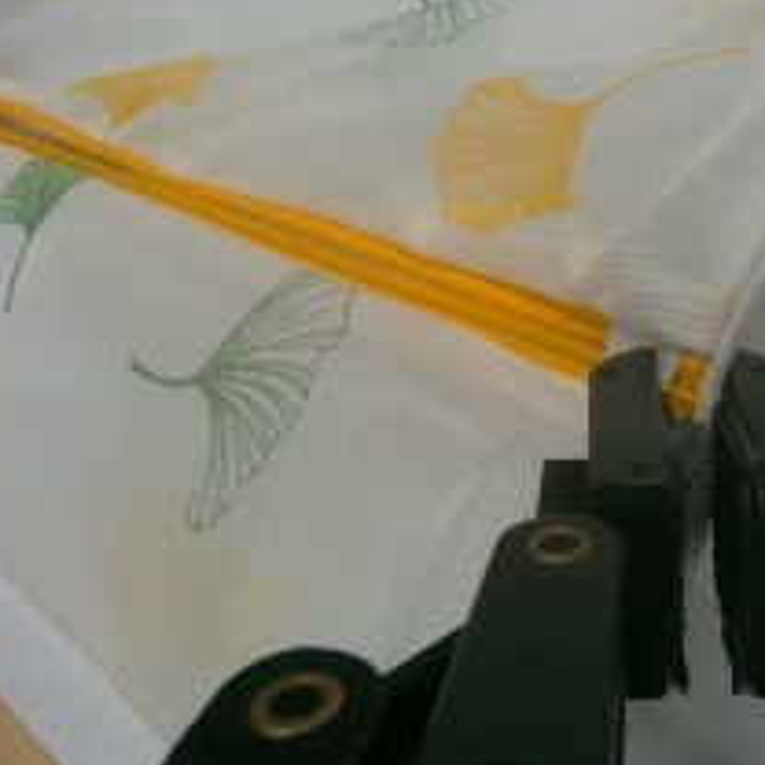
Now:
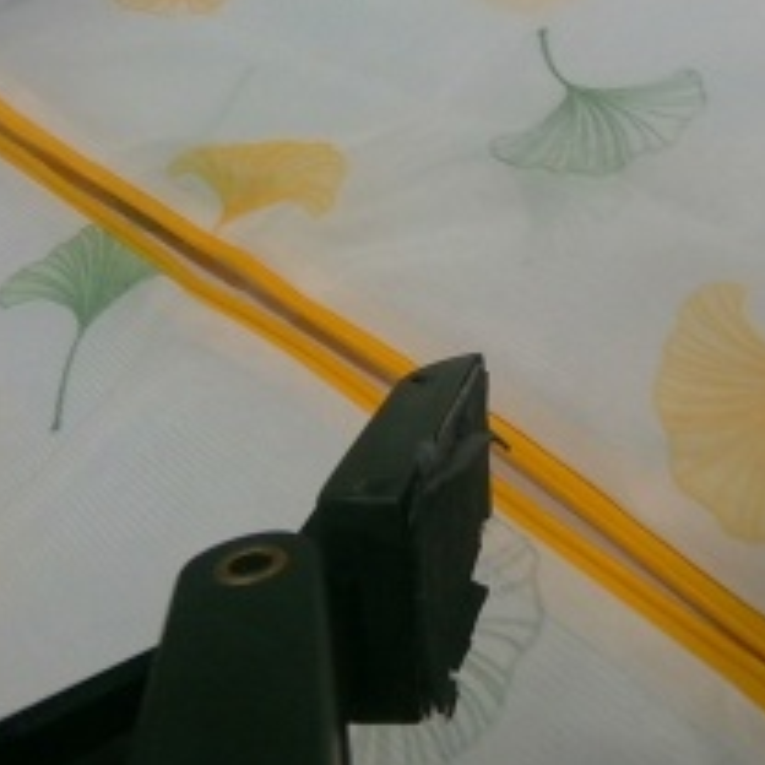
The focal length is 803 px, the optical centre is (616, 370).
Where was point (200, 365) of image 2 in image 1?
[123, 253]
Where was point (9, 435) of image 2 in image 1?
out of view
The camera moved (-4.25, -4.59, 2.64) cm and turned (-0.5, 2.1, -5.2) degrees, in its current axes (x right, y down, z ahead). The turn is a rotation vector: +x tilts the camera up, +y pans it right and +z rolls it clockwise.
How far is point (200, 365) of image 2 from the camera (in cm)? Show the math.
In image 1: (123, 253)
Lens distortion: small
Corrected for the turn = (123, 253) rotated by (0.5, -2.1, 5.2) degrees = (94, 196)
Shift in y = 196 - 365 = -169 px
Pixels from centre = 196 - 370 = -174 px
Depth = (focal length * move down - pixels from centre * move ahead) / shift = (803 * (-4.59) - (-174) * 2.64) / (-169) = (-3685.77 - (-459.36)) / (-169) = -3226.41 / (-169) = 19.1 cm
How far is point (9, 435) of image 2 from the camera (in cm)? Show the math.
In image 1: out of view, so can't triangulate
Estimated depth: about 18.7 cm
